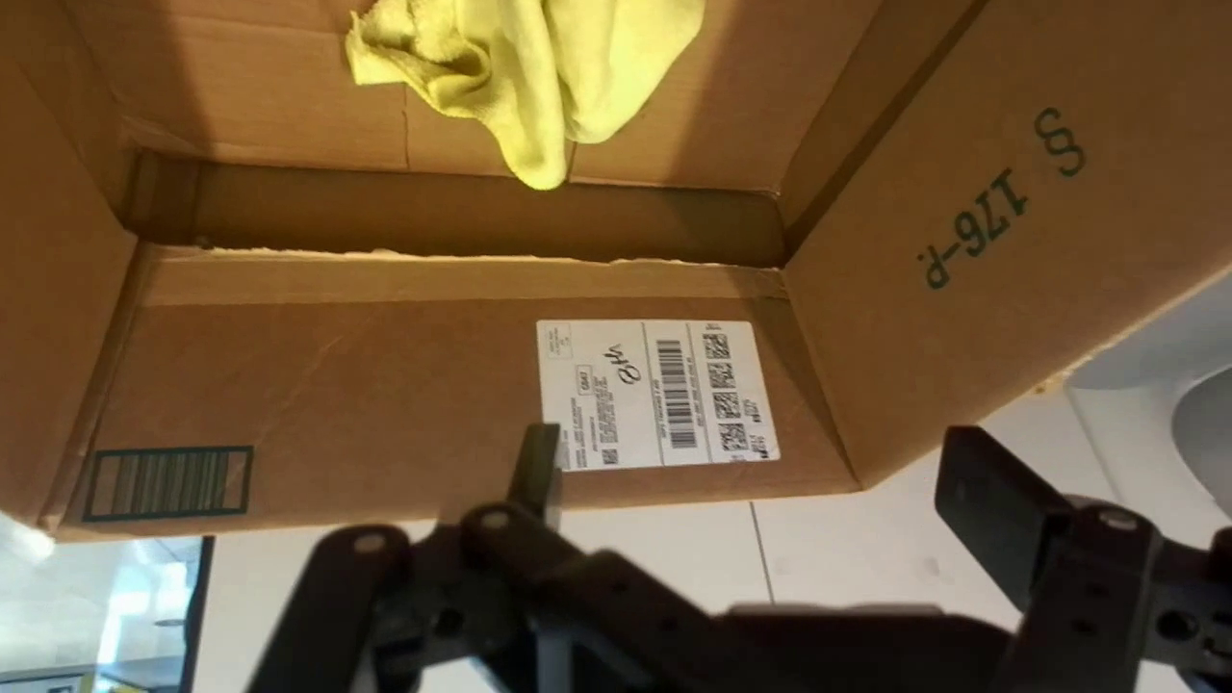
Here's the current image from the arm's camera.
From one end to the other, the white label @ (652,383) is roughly 13cm.
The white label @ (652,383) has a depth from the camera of 41cm.
